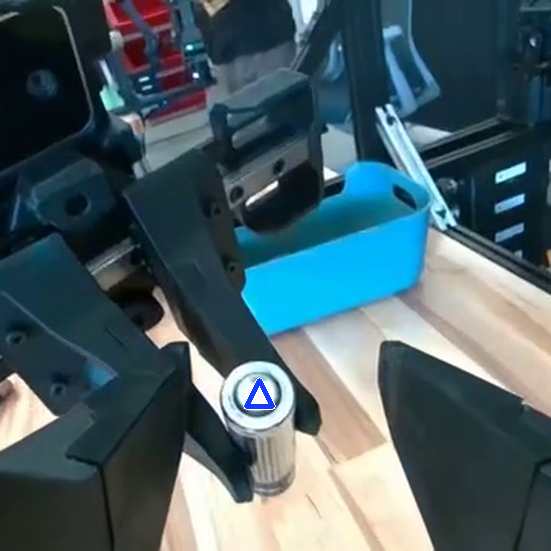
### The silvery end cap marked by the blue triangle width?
1.5 centimetres

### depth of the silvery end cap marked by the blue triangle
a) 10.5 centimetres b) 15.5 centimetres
a) 10.5 centimetres

